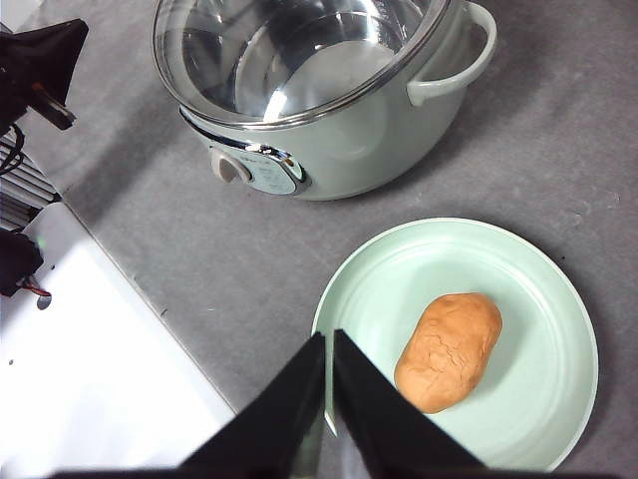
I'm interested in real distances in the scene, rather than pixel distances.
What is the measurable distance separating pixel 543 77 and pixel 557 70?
13mm

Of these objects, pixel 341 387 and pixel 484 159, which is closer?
pixel 341 387

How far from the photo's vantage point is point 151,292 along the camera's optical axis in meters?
0.452

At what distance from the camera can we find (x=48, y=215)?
1.757 ft

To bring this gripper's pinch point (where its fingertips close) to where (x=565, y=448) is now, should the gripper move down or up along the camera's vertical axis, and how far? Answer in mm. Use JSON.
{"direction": "down", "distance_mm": 104}

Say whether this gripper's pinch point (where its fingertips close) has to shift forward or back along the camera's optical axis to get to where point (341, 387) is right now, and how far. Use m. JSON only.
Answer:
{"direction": "back", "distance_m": 0.026}

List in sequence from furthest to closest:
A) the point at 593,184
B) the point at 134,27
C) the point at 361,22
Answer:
the point at 134,27 > the point at 361,22 > the point at 593,184

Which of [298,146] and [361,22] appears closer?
[298,146]

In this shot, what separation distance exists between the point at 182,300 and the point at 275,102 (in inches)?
8.64

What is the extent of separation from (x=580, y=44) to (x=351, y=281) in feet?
0.972

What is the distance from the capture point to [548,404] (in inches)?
12.22

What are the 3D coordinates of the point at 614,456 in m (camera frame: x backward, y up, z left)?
(-0.295, -0.144, -0.189)

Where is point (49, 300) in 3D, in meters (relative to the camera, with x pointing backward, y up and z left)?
(-0.488, -0.068, 0.300)

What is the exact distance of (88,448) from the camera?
1.358ft

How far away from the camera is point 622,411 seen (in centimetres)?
30.2

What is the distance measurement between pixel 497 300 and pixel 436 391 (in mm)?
94

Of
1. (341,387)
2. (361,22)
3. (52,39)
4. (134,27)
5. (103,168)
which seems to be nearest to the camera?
(341,387)

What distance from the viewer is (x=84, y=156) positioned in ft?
1.813

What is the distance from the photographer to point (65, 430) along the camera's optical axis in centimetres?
42.8

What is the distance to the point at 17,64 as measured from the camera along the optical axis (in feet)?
1.190

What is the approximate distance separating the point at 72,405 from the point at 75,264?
0.148m

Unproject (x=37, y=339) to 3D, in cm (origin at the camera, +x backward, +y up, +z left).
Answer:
(-47.5, -10.7, 30.5)

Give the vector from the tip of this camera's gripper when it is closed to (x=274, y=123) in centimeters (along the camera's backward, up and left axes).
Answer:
(-18.1, 10.7, 3.6)

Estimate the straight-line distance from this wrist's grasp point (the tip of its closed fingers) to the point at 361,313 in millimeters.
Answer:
253

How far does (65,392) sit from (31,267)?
15.2 cm

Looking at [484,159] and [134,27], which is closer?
[484,159]

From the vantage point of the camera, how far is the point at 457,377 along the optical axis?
29.2 cm
